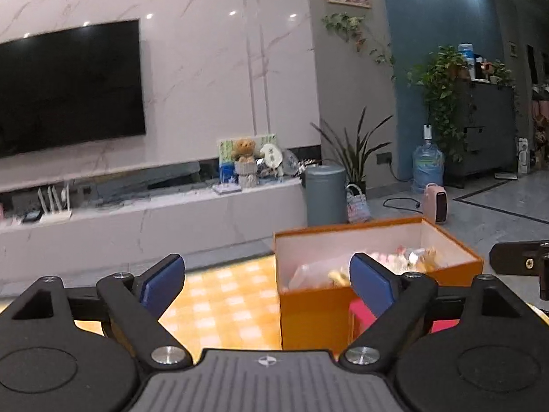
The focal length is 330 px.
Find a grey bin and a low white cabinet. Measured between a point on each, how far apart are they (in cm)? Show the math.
Grey bin: pixel (325, 188), depth: about 183.0 cm
Low white cabinet: pixel (132, 220), depth: about 166.7 cm
Offset in the image plane: about 106.3 cm
Depth offset = 183.0 - 166.7 = 16.3 cm
Distance = sqrt(offset in the image plane^2 + depth offset^2) = sqrt(106.3^2 + 16.3^2) = 107.5 cm
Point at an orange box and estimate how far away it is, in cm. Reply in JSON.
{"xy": [313, 318], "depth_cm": 38.4}
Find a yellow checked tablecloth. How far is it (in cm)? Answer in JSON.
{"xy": [220, 301], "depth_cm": 56.8}
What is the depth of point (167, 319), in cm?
51.2
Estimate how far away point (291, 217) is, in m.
2.015
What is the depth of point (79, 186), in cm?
175.5
